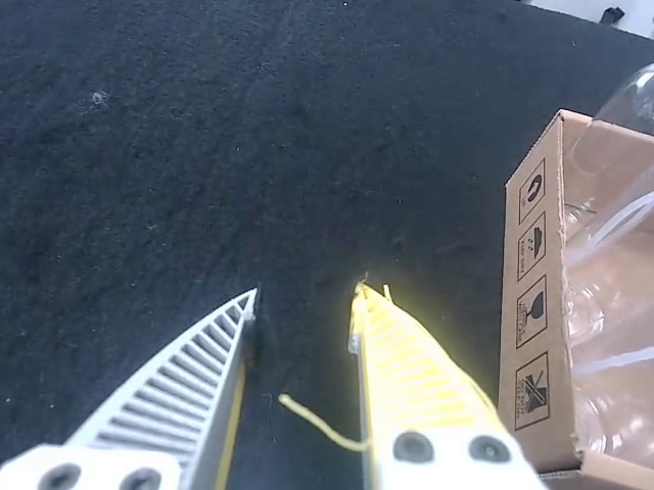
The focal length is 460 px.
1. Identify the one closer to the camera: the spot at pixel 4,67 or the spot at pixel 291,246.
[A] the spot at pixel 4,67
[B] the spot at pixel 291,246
B
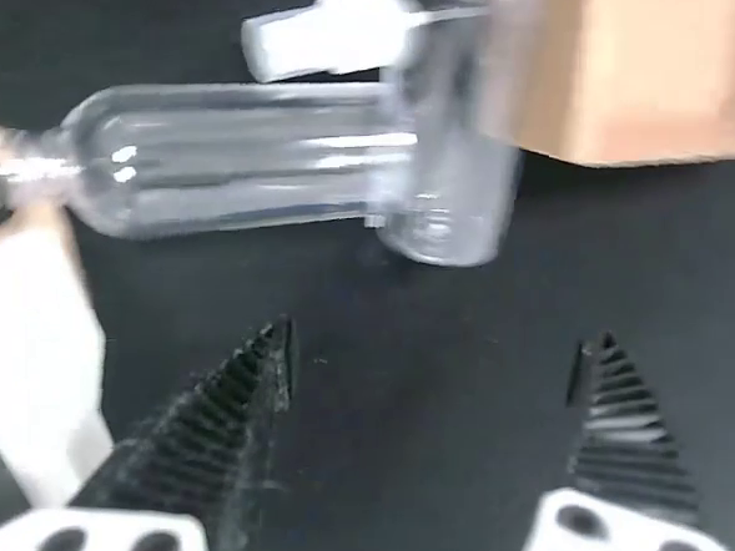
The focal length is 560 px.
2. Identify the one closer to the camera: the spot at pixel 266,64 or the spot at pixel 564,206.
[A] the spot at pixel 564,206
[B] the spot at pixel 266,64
B
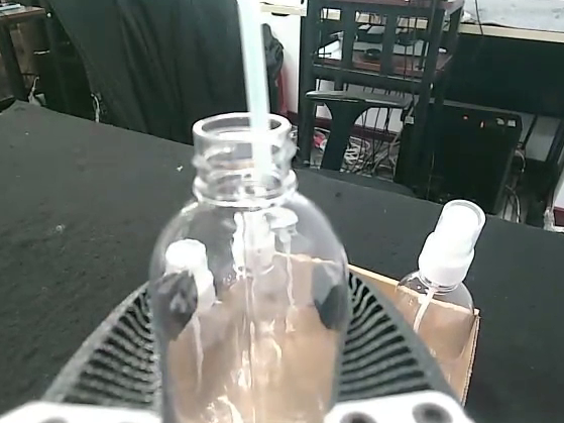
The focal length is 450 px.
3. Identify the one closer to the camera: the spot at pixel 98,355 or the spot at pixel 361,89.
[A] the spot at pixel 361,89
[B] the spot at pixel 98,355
B
